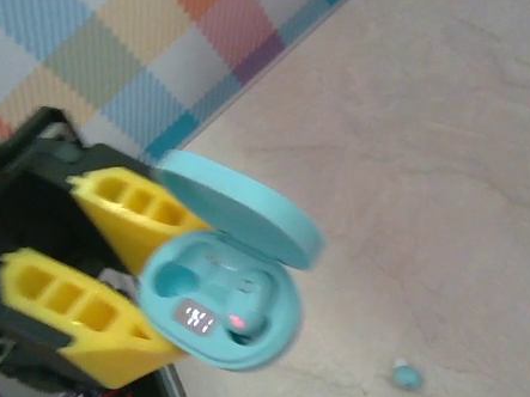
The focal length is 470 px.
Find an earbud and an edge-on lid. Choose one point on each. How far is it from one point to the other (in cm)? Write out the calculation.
Earbud: at (250, 294), depth ≈ 14.8 cm
Edge-on lid: at (239, 206), depth ≈ 12.7 cm
Gap in the image plane ≈ 2.5 cm
Depth gap = 14.8 - 12.7 = 2.1 cm
Total distance = √(gap in the image plane² + depth gap²) = √(2.5² + 2.1²) = 3.3 cm
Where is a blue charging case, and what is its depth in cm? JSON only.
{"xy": [263, 234], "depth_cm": 13.9}
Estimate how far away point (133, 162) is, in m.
0.18
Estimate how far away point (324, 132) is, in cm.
53.3
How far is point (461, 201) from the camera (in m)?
0.42
